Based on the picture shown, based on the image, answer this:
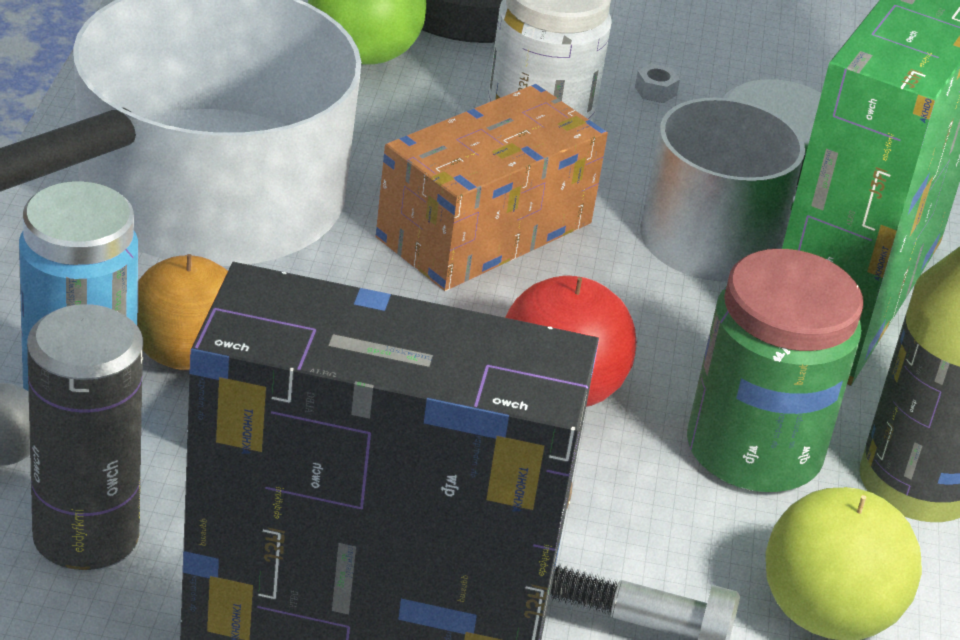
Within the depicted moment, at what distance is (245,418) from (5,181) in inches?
12.53

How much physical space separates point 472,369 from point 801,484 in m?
0.35

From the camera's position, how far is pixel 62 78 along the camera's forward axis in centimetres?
139.0

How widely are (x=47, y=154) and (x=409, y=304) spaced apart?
1.111 ft

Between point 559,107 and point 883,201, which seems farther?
point 559,107

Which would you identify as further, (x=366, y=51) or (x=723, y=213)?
(x=366, y=51)

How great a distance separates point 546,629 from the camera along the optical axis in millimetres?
1055

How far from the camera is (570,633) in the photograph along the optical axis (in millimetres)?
1055

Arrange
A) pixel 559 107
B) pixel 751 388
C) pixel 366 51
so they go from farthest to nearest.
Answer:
1. pixel 366 51
2. pixel 559 107
3. pixel 751 388

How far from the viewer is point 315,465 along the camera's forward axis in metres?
0.88

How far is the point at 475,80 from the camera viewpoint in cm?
144.5

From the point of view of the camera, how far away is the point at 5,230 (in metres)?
1.26

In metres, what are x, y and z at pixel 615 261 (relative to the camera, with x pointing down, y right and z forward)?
(-0.036, 0.083, 1.302)

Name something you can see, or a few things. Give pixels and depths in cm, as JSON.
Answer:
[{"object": "bolt", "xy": [650, 605], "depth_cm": 103.9}, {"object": "can", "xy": [85, 436], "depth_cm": 98.9}]

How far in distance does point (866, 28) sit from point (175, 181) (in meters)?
0.40

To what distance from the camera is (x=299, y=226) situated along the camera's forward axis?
1.26 m

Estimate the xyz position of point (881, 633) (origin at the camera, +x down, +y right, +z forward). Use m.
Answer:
(0.160, 0.205, 1.080)

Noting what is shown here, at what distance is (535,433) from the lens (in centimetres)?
84.5
